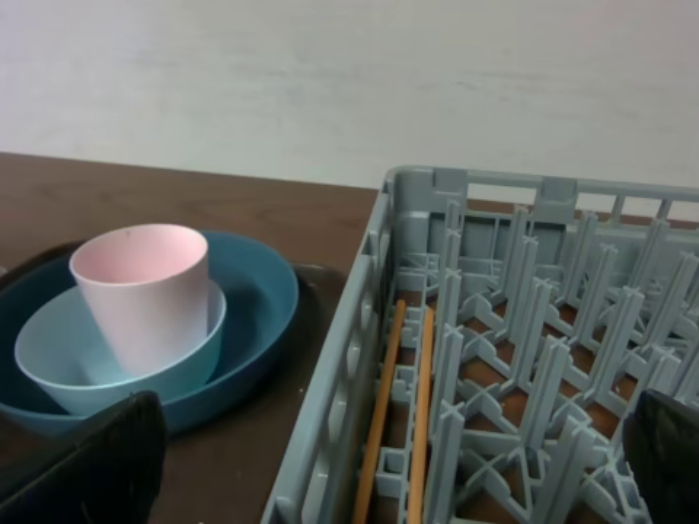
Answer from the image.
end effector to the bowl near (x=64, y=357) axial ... 177 millimeters
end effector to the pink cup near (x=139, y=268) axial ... 210 millimeters
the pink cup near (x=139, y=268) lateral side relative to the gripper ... Left
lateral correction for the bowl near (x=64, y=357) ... Left
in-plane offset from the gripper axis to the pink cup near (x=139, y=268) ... Left 168 millimeters and down 64 millimeters
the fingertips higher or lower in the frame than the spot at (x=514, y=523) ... Higher
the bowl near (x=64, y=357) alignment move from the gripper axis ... Left 212 millimeters and down 113 millimeters
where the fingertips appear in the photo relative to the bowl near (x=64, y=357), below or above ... Below
